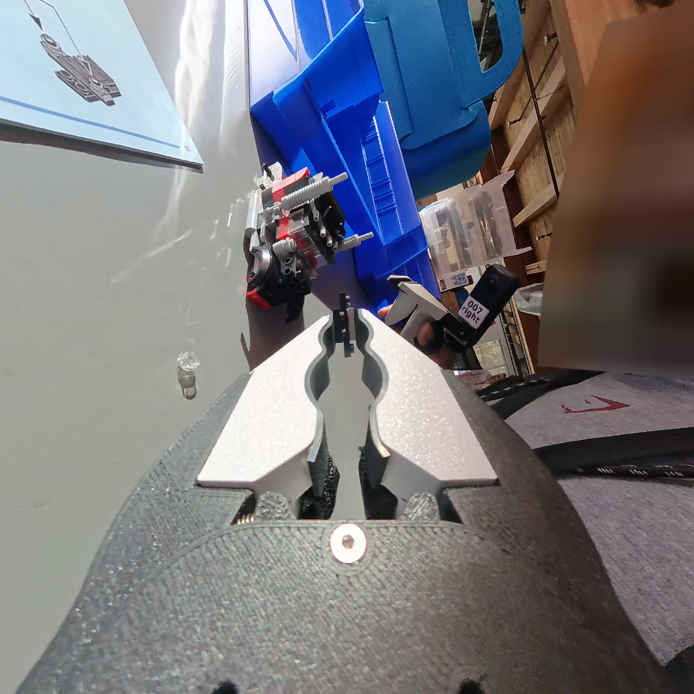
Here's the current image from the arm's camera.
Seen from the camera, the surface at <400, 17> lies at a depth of 50 cm.
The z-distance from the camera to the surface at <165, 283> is 12 cm.
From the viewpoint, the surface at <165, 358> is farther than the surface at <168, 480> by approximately 4 cm.
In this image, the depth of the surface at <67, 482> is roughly 7 cm.
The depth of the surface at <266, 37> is 25 cm.
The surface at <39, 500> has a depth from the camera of 7 cm.
